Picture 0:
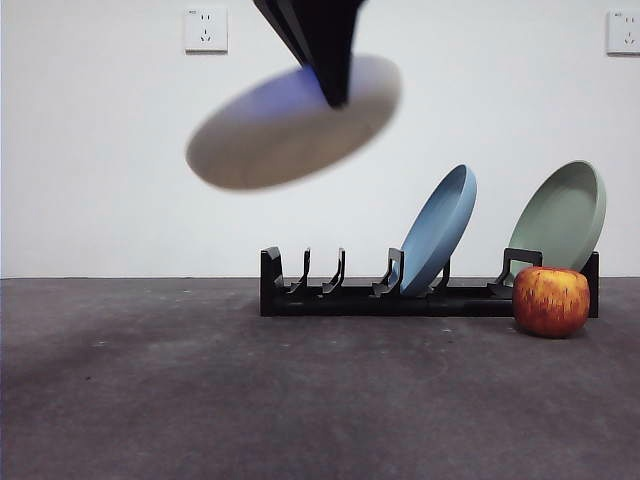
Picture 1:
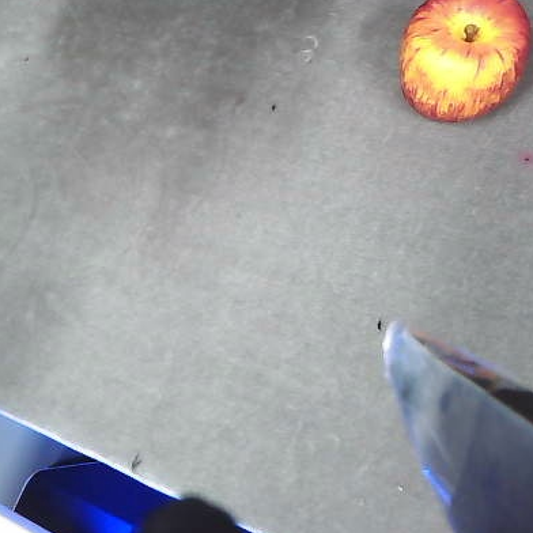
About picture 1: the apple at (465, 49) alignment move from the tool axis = right 154 millimetres, then up 38 millimetres
